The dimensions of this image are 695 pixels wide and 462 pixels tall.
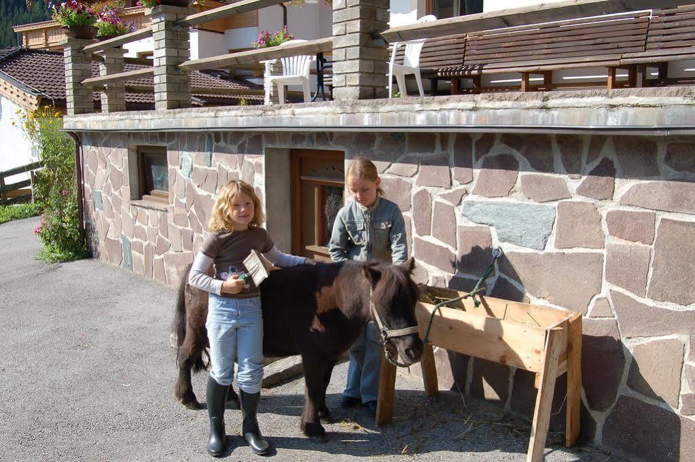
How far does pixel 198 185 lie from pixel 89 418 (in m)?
3.47

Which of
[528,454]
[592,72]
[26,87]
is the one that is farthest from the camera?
[26,87]

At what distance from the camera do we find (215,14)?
6.76m

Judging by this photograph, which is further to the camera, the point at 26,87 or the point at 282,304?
the point at 26,87

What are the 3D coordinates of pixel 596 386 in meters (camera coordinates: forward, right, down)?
(3.96, 1.60, 1.00)

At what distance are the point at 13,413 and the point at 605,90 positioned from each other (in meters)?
4.78

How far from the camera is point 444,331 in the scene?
4.05 metres

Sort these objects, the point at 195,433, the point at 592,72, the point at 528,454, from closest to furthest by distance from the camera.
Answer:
the point at 528,454 < the point at 195,433 < the point at 592,72

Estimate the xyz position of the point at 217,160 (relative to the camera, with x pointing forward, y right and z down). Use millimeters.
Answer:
(7137, -1509, -813)

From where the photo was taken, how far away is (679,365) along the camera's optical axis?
3.55 m

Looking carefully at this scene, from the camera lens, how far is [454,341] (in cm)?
401

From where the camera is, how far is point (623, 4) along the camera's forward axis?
3.70m

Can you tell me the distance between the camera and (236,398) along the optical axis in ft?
15.4

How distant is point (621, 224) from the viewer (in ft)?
12.3

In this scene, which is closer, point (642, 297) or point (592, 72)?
point (642, 297)

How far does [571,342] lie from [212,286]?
87.1 inches

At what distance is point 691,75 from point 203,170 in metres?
5.68

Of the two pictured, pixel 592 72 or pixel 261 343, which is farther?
pixel 592 72

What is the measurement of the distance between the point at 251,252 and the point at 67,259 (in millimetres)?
7335

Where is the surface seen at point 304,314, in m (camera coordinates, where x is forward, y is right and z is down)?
(4.06, -0.29, 0.55)

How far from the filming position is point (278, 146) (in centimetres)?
624

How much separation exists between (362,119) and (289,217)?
1956 mm

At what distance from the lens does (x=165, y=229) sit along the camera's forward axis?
27.0ft
